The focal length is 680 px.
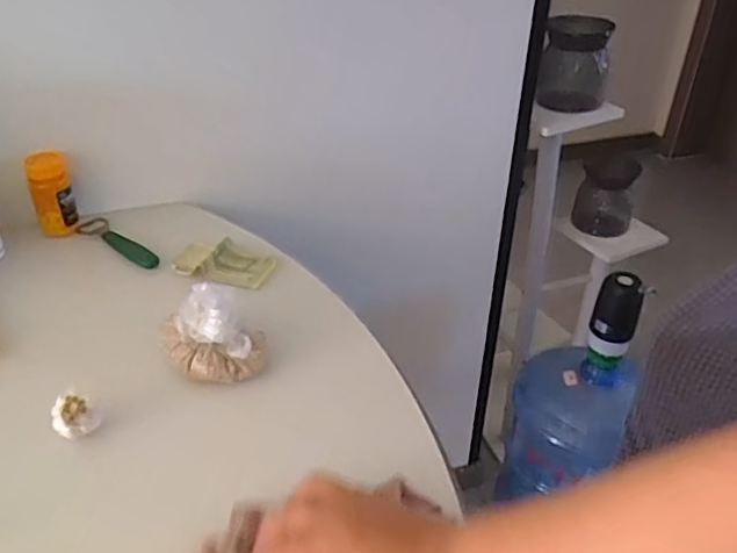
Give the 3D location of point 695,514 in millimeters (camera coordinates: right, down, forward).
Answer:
(151, 110, 313)

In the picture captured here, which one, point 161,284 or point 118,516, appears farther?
point 161,284

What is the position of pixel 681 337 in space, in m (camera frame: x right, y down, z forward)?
(0.338, 0.066, 0.731)

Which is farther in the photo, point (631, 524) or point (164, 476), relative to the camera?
point (164, 476)

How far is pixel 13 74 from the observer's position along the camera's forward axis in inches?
31.85

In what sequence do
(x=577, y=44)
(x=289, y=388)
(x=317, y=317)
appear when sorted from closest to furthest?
(x=289, y=388)
(x=317, y=317)
(x=577, y=44)

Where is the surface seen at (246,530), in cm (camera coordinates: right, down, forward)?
(-8.2, 17.0, 45.3)

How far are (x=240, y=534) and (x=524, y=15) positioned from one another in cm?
110.3

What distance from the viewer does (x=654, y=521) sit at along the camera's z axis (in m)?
0.325

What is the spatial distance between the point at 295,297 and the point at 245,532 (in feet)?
0.944

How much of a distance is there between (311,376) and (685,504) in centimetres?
35.0

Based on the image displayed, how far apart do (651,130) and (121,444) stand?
1.843 metres

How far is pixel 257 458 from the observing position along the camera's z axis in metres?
0.543

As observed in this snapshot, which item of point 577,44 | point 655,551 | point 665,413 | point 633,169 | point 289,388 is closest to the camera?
point 655,551

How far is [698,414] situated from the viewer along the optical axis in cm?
75.2

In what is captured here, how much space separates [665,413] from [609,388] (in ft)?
0.991

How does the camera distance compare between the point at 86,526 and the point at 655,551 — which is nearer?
the point at 655,551

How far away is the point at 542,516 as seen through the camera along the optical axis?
1.210 ft

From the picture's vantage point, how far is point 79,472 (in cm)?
53.7

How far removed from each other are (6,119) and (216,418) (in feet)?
1.723

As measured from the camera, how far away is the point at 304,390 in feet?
1.951

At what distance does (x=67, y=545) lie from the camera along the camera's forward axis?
50.3 cm

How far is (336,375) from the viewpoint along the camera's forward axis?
23.55 inches
